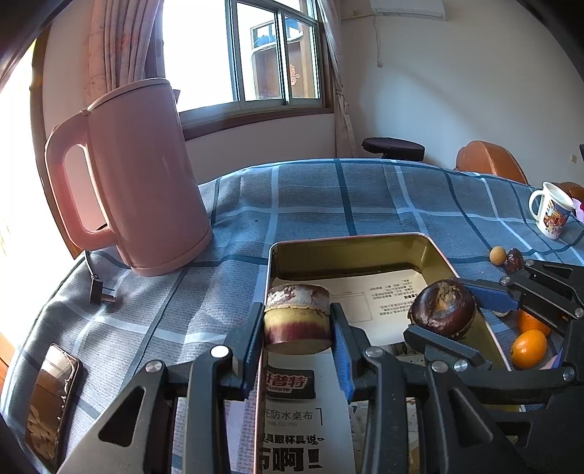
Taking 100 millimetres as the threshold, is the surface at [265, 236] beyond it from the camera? Yep.
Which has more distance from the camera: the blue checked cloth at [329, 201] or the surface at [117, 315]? The blue checked cloth at [329, 201].
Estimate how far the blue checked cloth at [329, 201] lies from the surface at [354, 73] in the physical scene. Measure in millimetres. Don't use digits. Two thousand five hundred forty-seven millimetres.
